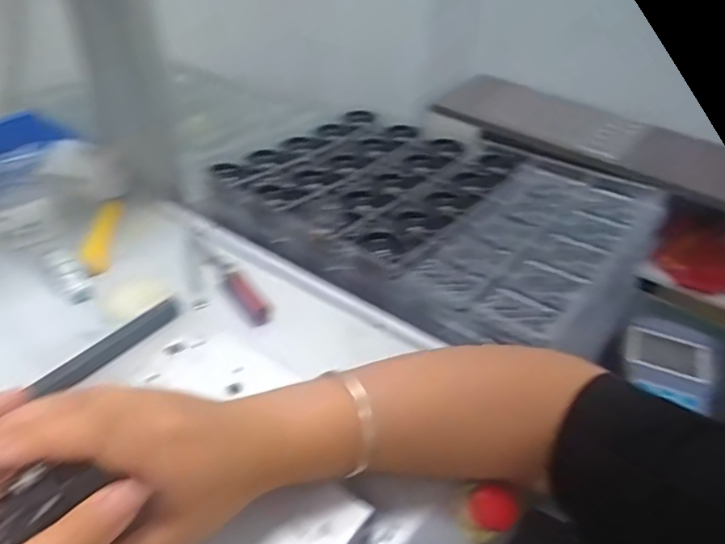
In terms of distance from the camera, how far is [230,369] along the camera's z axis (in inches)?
16.07

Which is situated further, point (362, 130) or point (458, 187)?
point (362, 130)

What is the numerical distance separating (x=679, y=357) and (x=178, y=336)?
52.9 cm

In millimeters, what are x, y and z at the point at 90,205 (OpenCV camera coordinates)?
(-278, -68, 601)

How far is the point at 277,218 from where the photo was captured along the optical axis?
577 millimetres

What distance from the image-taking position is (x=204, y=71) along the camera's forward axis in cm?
102.7

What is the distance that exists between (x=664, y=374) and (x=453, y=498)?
358 mm

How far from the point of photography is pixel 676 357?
2.109 feet

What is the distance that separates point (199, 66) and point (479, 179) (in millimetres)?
620

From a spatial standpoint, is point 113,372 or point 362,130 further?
point 362,130

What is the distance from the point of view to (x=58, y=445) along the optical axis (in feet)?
0.773

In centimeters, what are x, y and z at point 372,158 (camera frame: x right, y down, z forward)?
(1.2, -13.2, 68.4)

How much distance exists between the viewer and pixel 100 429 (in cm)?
24.4

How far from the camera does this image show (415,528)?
36.9cm

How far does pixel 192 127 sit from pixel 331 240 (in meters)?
0.661

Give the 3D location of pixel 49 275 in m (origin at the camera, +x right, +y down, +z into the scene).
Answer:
(-0.271, 0.003, 0.510)

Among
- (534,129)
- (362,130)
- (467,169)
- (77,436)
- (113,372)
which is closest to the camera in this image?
(77,436)

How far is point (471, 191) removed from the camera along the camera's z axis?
617 mm

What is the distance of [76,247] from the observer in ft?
1.787

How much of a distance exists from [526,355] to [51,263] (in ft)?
1.351

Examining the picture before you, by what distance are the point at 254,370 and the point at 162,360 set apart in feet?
0.209

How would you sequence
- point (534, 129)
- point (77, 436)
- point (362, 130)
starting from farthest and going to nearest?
point (534, 129)
point (362, 130)
point (77, 436)

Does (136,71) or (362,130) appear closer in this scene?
(136,71)
